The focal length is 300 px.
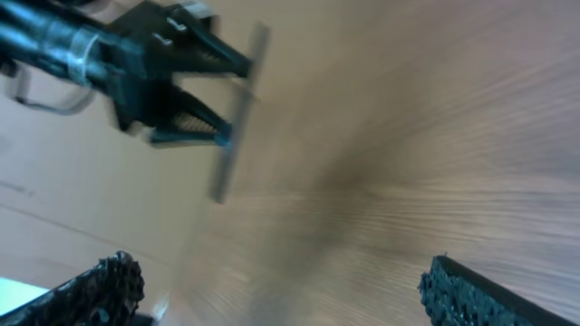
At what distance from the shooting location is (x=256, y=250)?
55.7 centimetres

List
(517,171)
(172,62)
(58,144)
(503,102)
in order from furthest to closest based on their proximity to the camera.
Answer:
(58,144), (503,102), (517,171), (172,62)

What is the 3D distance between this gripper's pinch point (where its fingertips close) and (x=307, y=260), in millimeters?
344

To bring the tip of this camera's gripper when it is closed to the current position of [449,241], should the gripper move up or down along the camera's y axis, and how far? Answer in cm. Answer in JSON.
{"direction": "down", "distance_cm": 3.8}

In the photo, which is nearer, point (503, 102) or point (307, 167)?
point (503, 102)

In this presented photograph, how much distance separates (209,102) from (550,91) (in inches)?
37.16

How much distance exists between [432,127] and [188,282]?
704 millimetres

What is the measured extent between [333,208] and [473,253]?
8.01 inches

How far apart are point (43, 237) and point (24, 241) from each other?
1.51 inches

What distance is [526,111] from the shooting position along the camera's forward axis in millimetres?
266

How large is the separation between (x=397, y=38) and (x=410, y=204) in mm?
322

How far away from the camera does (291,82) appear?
86.7 cm

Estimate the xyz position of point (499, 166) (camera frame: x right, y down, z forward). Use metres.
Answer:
(0.192, 0.004, 0.262)

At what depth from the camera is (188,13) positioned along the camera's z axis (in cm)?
21.9

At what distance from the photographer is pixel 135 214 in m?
0.857

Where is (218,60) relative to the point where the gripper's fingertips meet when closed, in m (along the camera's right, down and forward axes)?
(-0.050, -0.109, 0.119)

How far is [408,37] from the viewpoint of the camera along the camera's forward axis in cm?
47.8

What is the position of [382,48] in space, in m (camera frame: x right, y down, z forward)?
(0.172, -0.204, 0.527)

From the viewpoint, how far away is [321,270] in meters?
0.388

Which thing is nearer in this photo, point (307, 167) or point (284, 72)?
point (307, 167)

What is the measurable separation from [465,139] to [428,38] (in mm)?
208

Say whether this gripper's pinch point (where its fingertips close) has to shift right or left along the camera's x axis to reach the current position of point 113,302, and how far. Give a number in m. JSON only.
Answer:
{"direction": "left", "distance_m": 0.047}

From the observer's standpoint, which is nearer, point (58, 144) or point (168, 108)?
point (168, 108)

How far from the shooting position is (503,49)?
0.318 metres

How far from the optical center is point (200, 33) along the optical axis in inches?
8.67

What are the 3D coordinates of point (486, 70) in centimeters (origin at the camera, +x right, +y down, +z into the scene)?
(22.1, -10.2, 32.3)

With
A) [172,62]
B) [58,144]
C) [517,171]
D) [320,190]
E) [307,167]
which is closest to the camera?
[172,62]
